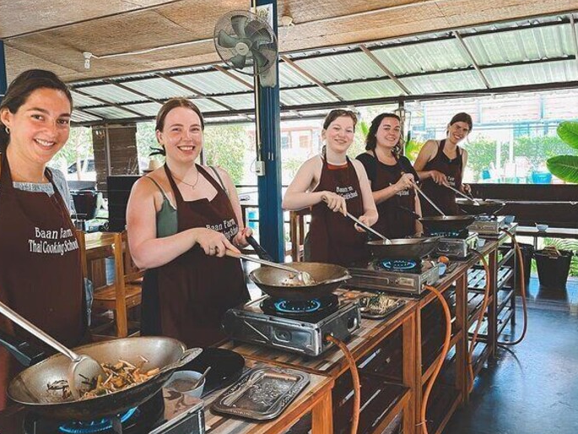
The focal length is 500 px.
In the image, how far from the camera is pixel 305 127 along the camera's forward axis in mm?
9575

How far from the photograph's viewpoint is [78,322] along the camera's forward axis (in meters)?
1.52

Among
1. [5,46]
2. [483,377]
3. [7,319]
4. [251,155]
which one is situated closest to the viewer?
[7,319]

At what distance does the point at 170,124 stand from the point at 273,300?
0.80 m

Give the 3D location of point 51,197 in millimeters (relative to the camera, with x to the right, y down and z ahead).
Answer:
(-728, -61, 1499)

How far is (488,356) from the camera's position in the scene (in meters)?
3.79

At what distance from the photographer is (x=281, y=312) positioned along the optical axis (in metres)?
1.51

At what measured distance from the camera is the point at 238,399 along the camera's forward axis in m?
1.16

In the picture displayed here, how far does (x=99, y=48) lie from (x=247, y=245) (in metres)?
4.11

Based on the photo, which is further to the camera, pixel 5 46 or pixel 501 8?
pixel 5 46

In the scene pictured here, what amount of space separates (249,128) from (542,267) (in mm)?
5746

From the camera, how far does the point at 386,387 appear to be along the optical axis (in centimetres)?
212

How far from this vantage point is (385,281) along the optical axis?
7.11 feet

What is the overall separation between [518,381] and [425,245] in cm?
194

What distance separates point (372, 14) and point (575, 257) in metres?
4.88

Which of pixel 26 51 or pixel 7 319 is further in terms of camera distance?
pixel 26 51

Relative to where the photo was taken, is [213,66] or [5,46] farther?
[213,66]

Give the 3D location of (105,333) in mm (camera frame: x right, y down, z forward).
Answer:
(-1475, 930, 3928)

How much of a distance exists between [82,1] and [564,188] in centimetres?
595

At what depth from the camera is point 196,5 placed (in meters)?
3.89

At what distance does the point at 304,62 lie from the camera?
623 centimetres

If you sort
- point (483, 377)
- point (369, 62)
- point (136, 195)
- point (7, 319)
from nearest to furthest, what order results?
point (7, 319) < point (136, 195) < point (483, 377) < point (369, 62)

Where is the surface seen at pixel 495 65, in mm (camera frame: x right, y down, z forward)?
(2371, -1741, 5867)
